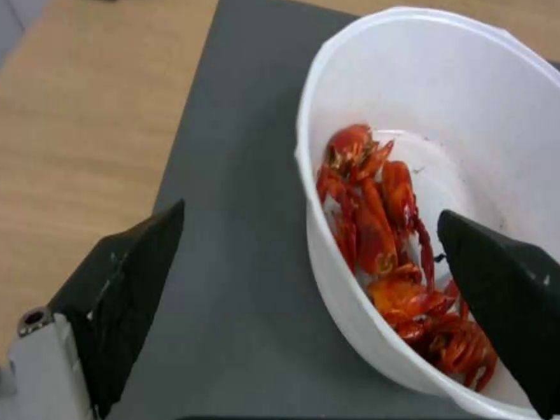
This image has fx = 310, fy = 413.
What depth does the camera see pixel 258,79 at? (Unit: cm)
34.5
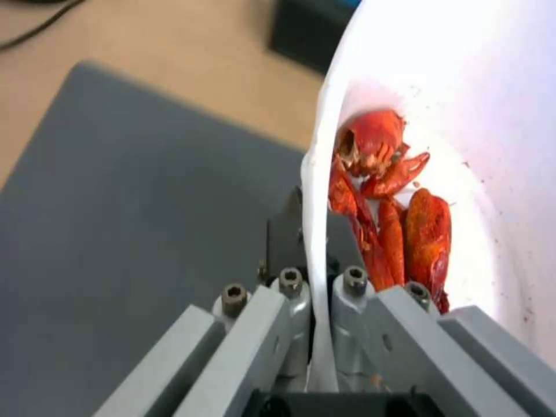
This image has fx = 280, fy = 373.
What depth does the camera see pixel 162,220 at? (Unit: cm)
34.3
